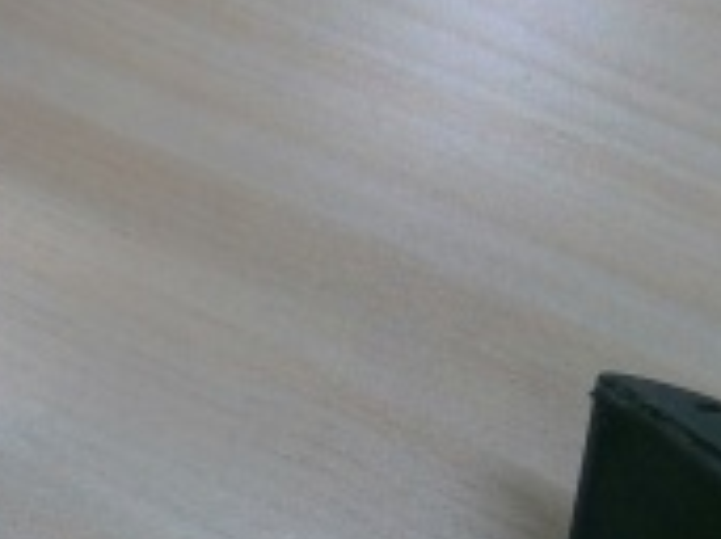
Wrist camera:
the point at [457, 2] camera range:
6.5 in
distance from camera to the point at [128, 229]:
5.1 in
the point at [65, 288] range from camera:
4.8 in
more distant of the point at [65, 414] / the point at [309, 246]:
the point at [309, 246]
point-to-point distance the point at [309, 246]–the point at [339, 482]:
1.4 in
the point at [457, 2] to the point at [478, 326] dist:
2.5 in
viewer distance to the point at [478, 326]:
5.1 in
